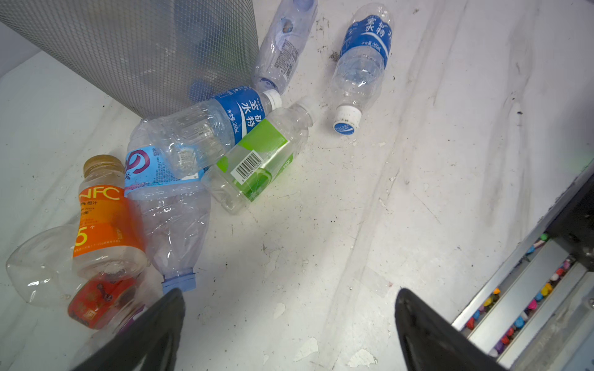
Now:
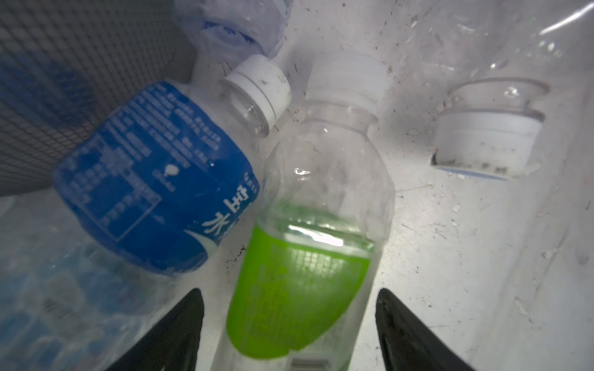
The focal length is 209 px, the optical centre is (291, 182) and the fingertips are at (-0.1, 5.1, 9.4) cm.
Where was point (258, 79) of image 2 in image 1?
[273, 96]
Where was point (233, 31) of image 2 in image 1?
[269, 82]
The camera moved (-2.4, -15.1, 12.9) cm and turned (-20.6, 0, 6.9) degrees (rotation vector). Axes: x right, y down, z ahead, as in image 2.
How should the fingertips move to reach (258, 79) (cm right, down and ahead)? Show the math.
Same point in image 1: (273, 96)
Lens distortion: small, but non-square pixels can throw off triangulation
Depth ≈ 9.6 cm
Right of the camera ≈ -1.5 cm
Down from the camera ≈ -4.4 cm
From the fingertips = (right, down, depth) - fingertips = (-1.5, -4.4, 9.6) - (-0.1, 5.1, 9.4) = (-1.4, -9.5, 0.2) cm
Between the fingers? no
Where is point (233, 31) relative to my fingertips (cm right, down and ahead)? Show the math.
Same point in image 1: (269, 82)
Lens distortion: small, but non-square pixels can throw off triangulation
Depth ≈ 8.9 cm
Right of the camera ≈ -2.5 cm
Down from the camera ≈ -6.0 cm
From the fingertips = (right, down, depth) - fingertips = (-2.5, -6.0, 8.9) - (-0.1, 5.1, 9.4) = (-2.4, -11.1, -0.5) cm
Between the fingers? no
